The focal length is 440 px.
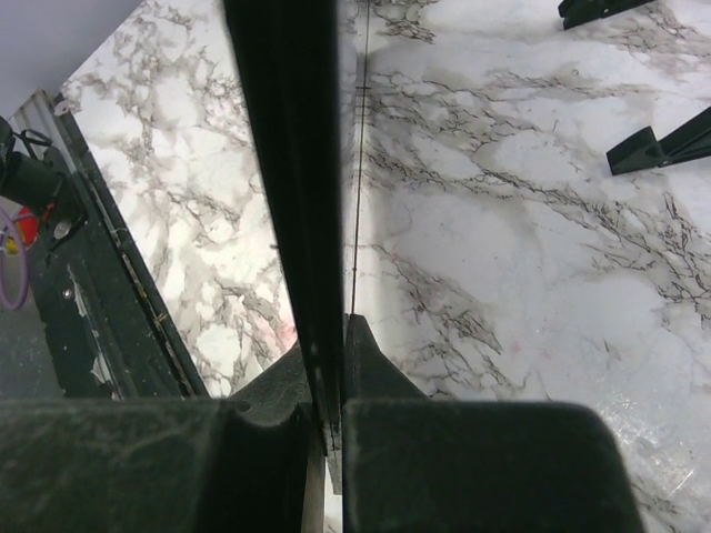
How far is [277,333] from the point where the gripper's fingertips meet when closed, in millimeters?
239

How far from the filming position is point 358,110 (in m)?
0.43

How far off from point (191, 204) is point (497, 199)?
0.33 metres

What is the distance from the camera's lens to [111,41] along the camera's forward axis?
0.72m

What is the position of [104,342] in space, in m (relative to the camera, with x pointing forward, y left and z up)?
(0.459, 0.269, -0.078)

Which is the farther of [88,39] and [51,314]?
[88,39]

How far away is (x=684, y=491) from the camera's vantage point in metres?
0.23

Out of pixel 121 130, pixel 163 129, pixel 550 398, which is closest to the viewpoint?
pixel 550 398

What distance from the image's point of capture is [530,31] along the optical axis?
0.38m

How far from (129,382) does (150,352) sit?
35mm

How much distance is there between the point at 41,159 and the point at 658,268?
0.79 m

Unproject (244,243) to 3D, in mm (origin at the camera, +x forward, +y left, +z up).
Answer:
(430, 112, 25)

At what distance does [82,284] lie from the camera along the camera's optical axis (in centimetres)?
50.9

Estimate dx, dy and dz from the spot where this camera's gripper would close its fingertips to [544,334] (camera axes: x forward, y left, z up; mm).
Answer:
(141, -131, -24)

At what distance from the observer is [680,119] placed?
304 mm

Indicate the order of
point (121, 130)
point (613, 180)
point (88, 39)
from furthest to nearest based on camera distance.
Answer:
1. point (88, 39)
2. point (121, 130)
3. point (613, 180)

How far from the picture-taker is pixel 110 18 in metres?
0.75

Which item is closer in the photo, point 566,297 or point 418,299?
point 566,297

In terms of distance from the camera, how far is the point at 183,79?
1.916 feet

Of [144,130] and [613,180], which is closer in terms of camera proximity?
[613,180]

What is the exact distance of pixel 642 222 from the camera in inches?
11.43

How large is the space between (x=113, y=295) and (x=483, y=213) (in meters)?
0.40

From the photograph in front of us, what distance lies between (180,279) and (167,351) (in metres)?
0.07

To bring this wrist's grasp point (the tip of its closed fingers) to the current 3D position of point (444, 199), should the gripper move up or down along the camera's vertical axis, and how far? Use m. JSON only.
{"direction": "up", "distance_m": 0.077}

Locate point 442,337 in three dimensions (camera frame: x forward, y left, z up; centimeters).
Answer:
(31.8, -6.1, -5.0)

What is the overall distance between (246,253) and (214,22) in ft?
1.27

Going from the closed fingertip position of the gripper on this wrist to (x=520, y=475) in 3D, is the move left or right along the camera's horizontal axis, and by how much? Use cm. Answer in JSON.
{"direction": "right", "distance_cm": 1.7}
